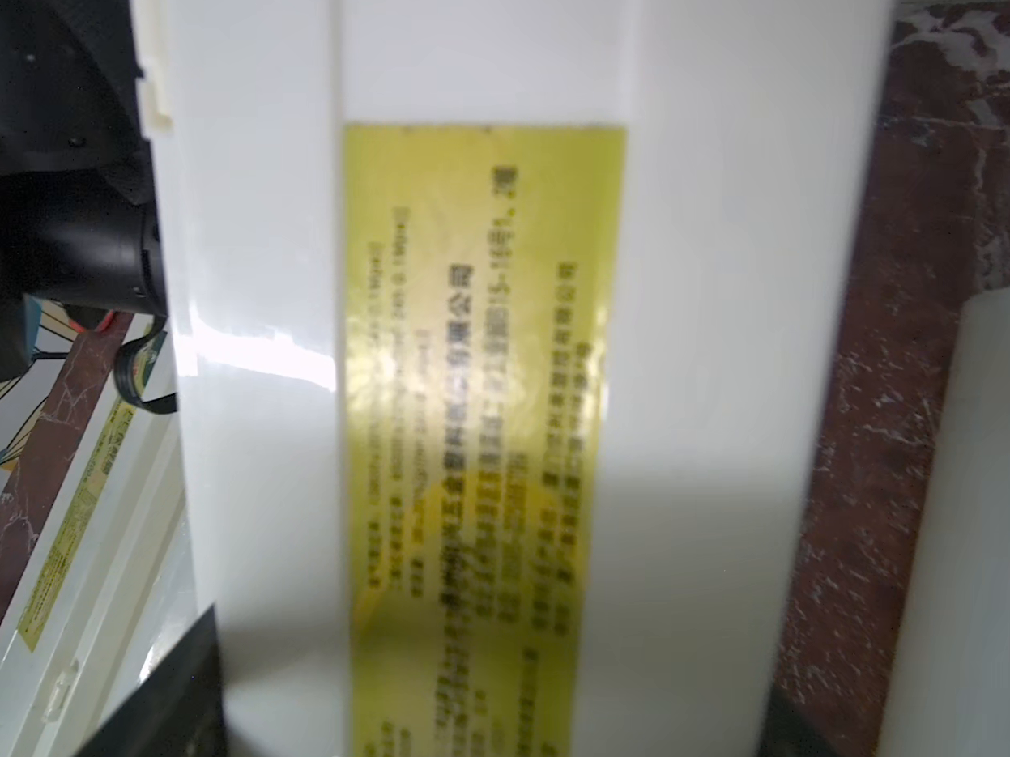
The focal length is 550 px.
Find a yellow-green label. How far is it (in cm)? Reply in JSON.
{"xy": [482, 215], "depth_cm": 5.7}
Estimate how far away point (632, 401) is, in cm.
5.9
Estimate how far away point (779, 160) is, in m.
0.05
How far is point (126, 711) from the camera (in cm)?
6.9
